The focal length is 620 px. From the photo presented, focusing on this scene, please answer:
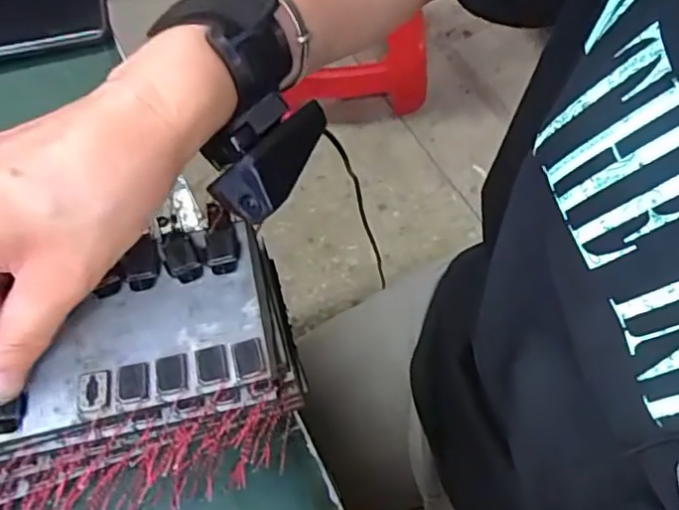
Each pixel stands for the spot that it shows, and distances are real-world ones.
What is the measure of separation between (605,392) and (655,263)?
59 millimetres

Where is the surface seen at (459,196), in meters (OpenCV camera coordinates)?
(0.240, -0.115, 1.214)

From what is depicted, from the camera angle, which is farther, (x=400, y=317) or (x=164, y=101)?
(x=400, y=317)

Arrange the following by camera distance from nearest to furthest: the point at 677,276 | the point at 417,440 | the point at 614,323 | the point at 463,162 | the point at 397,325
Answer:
the point at 677,276, the point at 614,323, the point at 417,440, the point at 397,325, the point at 463,162

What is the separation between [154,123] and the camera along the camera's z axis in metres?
0.233

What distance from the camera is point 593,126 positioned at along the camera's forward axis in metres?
0.212

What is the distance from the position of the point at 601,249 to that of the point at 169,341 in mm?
183

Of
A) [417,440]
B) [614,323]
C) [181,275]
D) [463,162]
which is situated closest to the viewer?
[614,323]

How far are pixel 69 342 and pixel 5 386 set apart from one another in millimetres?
30

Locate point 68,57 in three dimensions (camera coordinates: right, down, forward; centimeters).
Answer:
(-19.1, -14.0, 45.3)

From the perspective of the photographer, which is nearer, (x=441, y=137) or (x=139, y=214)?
(x=139, y=214)

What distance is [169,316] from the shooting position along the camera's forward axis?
0.926ft

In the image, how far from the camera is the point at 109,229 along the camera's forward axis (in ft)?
0.758

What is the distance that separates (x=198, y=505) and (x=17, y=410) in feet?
0.324

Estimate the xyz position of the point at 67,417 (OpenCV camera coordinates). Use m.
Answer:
(-0.111, 0.067, 0.262)

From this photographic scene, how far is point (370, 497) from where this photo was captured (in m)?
0.498

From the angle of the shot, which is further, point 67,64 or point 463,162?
point 463,162

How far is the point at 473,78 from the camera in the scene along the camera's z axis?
127.3cm

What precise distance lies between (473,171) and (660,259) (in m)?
1.056

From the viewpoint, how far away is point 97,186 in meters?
0.225

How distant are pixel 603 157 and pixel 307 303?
94.3 cm

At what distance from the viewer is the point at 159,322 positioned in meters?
0.281

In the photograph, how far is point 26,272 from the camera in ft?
0.754
